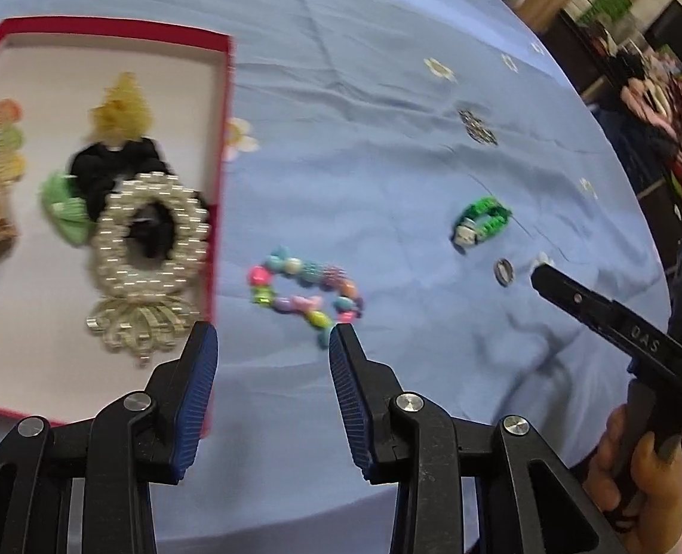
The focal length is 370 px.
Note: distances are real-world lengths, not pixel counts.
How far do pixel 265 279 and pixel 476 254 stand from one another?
0.18 meters

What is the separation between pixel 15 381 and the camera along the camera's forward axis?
4.64 inches

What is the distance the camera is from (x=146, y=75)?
0.716ft

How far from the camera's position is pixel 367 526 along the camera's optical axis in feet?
0.55

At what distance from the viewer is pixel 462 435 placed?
0.240 ft

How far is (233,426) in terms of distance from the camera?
6.43 inches

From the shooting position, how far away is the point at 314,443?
0.580ft

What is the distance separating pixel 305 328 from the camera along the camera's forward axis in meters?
0.20

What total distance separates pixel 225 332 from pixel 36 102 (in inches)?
8.29

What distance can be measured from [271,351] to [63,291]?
113mm

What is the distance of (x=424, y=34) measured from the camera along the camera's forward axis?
1.491 ft

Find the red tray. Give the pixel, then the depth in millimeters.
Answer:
[189,135], 216 millimeters

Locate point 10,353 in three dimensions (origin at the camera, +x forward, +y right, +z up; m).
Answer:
(0.121, -0.154, -0.043)

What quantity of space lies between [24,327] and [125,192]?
8.7 cm

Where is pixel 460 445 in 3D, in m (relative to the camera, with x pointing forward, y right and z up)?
(0.070, 0.026, -0.036)

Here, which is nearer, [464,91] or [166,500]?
[166,500]

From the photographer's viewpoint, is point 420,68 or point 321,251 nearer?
point 321,251

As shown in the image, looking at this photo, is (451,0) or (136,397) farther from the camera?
(451,0)
